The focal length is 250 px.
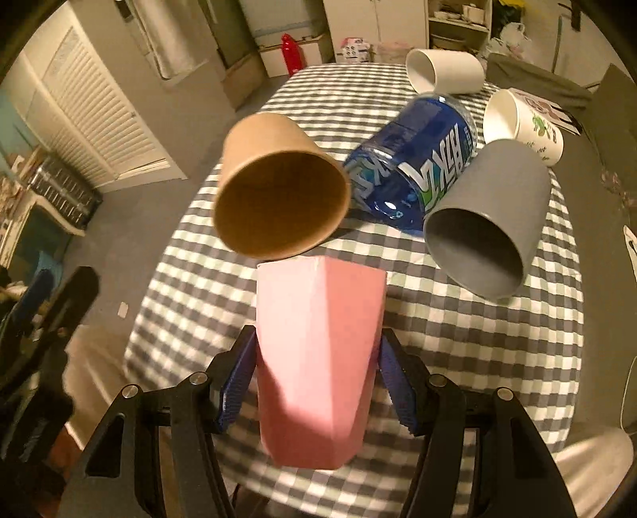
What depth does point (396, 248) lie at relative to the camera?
0.555 ft

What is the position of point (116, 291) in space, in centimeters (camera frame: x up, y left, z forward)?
(-12.0, 99.0, 89.8)

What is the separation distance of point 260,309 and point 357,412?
63mm

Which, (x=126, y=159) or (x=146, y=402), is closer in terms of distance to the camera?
(x=146, y=402)

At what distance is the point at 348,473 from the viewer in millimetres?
110

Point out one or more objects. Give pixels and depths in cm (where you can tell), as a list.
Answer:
- checked tablecloth (458,359): 12.8 cm
- printed white cup (522,124)
- grey cup (490,219)
- pink faceted cup (319,359): 9.0 cm
- blue bottle (414,155): 12.2 cm
- brown paper cup (275,191): 20.9 cm

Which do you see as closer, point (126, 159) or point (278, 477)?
point (278, 477)

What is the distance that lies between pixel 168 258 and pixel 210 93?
4.577 feet

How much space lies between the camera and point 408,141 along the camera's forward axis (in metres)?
0.13

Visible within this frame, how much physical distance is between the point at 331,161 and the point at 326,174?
0.04 m

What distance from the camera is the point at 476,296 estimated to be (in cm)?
14.2

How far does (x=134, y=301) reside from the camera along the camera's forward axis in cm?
84.6

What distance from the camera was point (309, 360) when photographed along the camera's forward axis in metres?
0.09

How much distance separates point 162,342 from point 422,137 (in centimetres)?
24.8

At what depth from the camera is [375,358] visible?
0.10 m

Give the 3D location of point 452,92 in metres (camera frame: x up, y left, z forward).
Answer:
(0.236, -0.181, 0.231)

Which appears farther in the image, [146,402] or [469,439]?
[469,439]

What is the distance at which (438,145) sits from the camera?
125 mm
